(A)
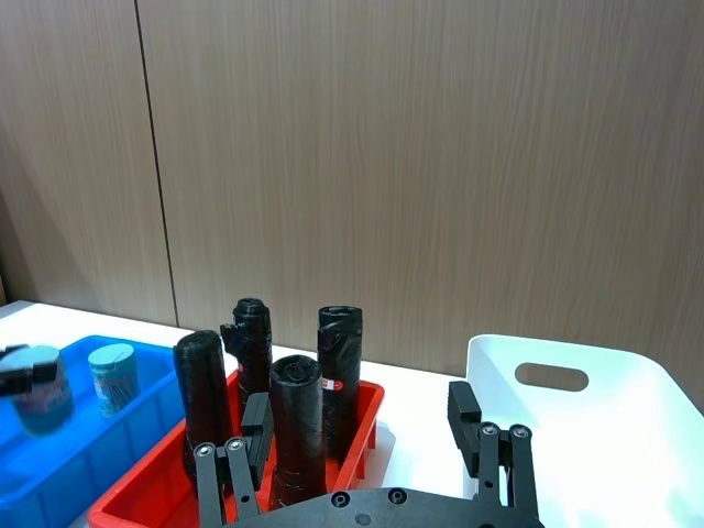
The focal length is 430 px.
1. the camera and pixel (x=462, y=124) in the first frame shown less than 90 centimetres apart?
yes
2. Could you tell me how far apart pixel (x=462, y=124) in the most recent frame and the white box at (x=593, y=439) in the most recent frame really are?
39.8 centimetres
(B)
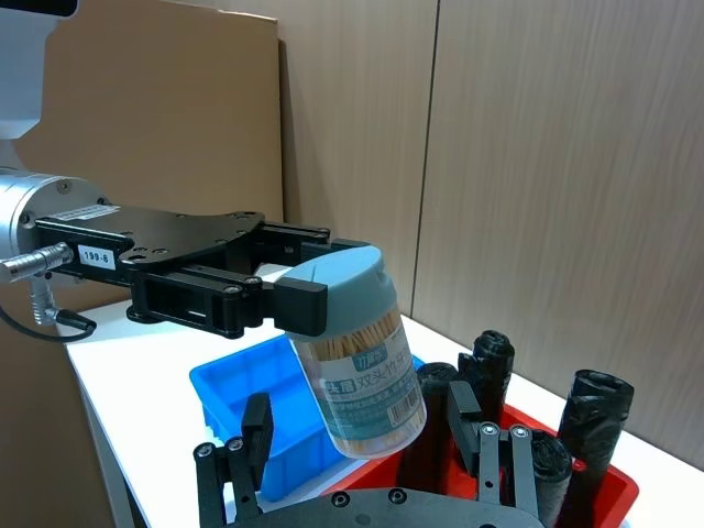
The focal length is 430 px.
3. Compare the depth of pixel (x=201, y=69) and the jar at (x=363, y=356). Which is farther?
pixel (x=201, y=69)
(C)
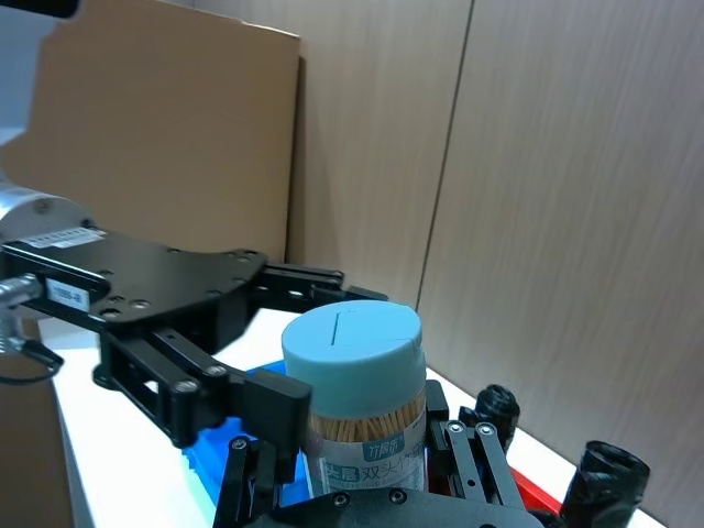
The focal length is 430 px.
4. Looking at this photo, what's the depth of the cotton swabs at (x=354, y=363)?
11.9 centimetres
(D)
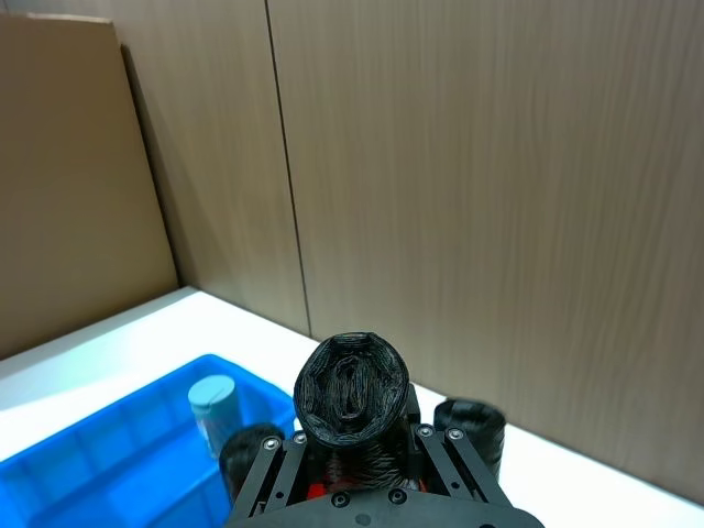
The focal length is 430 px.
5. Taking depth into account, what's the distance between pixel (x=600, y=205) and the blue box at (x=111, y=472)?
55.5 centimetres
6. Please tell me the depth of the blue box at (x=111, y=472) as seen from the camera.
46.9 centimetres
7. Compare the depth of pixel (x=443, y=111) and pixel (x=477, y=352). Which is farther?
pixel (x=477, y=352)
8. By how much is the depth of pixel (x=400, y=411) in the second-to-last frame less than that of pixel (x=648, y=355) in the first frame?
41.5 centimetres
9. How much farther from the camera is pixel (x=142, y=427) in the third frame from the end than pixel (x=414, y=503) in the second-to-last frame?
41.7 centimetres
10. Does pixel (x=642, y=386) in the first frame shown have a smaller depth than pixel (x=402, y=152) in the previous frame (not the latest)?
yes
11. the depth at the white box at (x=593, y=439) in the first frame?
48.8 centimetres
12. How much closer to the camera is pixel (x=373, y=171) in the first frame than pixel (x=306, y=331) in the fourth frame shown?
12.0 centimetres
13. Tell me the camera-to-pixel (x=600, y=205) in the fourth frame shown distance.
35.6 centimetres
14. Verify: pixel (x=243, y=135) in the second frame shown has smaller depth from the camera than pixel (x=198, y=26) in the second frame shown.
no
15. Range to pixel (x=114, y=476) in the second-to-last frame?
45.8 centimetres
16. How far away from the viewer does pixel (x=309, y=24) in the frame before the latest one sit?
84.0 centimetres
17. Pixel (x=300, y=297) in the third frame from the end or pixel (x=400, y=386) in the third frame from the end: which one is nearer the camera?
pixel (x=300, y=297) in the third frame from the end
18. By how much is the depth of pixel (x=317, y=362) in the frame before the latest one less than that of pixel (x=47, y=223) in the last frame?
61.1 centimetres
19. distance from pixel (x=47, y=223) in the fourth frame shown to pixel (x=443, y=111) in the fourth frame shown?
68.7 centimetres
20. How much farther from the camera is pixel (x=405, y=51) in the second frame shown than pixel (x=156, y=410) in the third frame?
54.9 centimetres
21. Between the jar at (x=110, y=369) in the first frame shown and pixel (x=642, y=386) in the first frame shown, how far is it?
58.9 centimetres
